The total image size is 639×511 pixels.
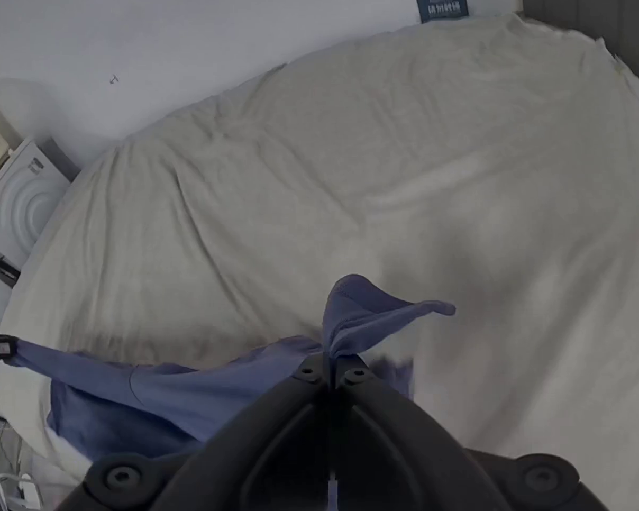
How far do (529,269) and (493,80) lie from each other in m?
0.394

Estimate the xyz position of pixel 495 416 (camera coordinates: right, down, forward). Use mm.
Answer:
(155, 148, 217)

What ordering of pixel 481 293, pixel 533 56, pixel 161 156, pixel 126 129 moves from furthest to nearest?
1. pixel 126 129
2. pixel 161 156
3. pixel 533 56
4. pixel 481 293

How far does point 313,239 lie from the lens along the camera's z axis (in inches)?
15.55

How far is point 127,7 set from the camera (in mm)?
681

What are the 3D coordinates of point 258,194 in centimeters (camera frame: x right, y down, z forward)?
(-10.1, -9.9, 48.5)

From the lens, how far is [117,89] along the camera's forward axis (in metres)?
0.961

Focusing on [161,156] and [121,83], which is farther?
[121,83]

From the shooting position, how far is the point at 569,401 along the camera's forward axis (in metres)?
0.190

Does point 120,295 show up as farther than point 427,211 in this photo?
Yes

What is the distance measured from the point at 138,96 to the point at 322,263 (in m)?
1.196

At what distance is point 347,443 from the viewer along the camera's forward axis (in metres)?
0.086

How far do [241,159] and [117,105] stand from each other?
0.981m

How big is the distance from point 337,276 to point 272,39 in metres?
0.930

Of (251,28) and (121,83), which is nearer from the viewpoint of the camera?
(251,28)

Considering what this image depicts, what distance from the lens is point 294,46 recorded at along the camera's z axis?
0.871 m

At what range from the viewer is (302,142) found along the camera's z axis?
20.74 inches

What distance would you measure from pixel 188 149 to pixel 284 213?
43.8cm

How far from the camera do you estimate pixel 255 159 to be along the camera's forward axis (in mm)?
548

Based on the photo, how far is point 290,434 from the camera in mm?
71

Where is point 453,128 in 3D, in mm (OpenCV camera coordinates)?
(209, -196, 410)

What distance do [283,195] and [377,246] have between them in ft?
0.602

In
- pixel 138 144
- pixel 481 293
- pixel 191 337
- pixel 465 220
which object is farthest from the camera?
pixel 138 144
